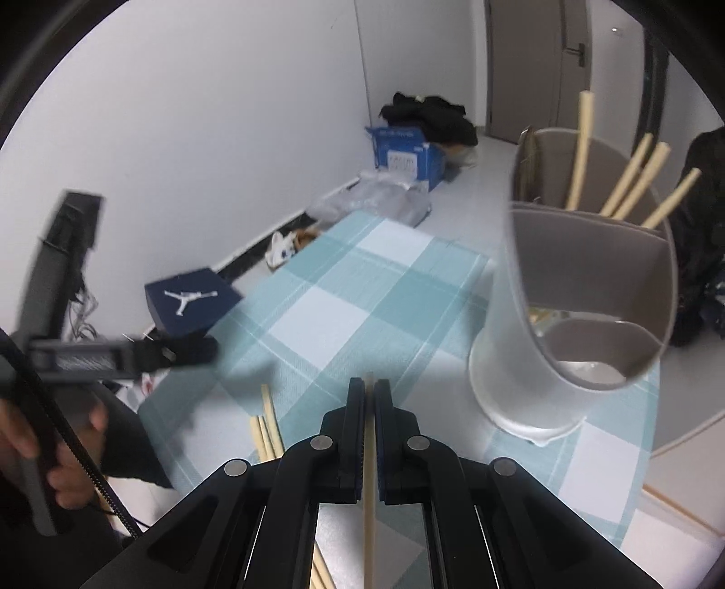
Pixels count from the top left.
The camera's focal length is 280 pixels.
depth at the point at (523, 219) ... 10.9 cm
the point at (501, 112) z-depth ... 167.9 cm
the point at (378, 401) depth ... 10.7 cm
the point at (197, 259) distance from lens ... 81.1 cm
